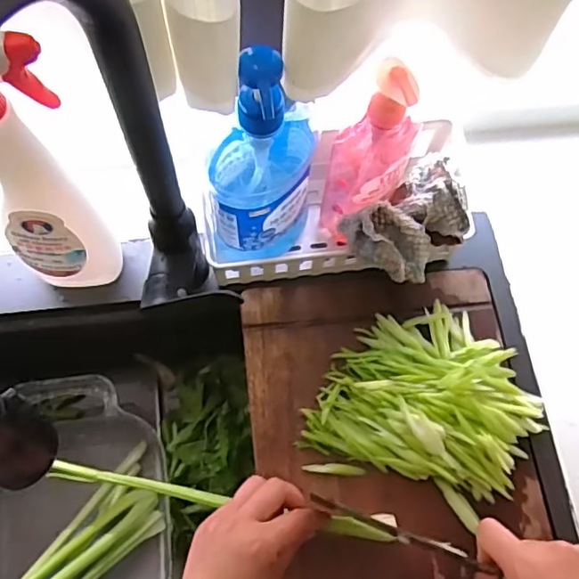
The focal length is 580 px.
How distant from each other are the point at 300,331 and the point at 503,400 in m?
0.204

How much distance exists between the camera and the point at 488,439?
20.57 inches

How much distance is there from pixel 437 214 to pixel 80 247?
0.324 meters

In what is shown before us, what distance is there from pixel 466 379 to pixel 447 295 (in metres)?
0.103

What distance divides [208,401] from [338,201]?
0.299m

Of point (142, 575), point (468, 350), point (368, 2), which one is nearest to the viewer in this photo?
point (368, 2)

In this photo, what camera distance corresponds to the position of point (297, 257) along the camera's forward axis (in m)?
0.589

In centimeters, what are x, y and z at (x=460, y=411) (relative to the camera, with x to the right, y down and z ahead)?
(15.6, 11.2, 53.4)

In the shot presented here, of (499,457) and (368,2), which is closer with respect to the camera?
(368,2)

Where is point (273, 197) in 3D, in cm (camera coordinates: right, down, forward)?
(-1.3, -7.8, 49.3)

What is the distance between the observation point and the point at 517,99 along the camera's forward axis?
0.844 metres

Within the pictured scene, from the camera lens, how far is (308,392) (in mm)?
563

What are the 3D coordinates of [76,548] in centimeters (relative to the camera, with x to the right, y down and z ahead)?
(-23.1, 28.0, 62.9)

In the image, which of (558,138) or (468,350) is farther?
(558,138)

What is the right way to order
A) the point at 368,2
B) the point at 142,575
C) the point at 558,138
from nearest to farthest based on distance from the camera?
the point at 368,2 < the point at 142,575 < the point at 558,138

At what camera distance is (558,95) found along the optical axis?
0.817 metres

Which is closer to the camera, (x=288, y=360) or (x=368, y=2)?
(x=368, y=2)

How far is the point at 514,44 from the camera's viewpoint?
0.411m

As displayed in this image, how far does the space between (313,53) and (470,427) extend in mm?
349

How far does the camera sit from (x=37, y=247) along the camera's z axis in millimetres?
513

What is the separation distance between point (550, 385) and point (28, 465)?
0.777 metres

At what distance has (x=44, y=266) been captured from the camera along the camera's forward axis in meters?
0.543

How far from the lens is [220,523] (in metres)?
0.462
